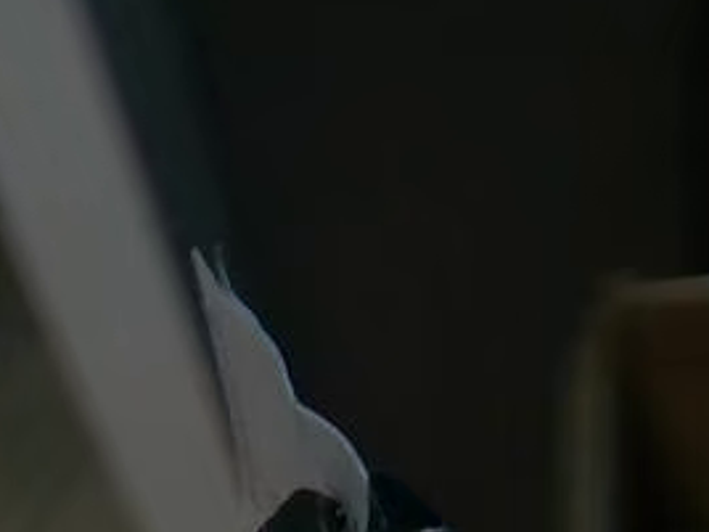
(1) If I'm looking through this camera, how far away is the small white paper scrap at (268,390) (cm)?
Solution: 10.8
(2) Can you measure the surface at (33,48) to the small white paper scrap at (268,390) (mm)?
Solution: 842
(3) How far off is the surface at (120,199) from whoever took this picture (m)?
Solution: 0.940
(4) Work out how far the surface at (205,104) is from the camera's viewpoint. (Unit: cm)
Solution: 98.5
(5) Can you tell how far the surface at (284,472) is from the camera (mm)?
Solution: 104
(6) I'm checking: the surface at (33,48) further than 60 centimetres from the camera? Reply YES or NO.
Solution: YES
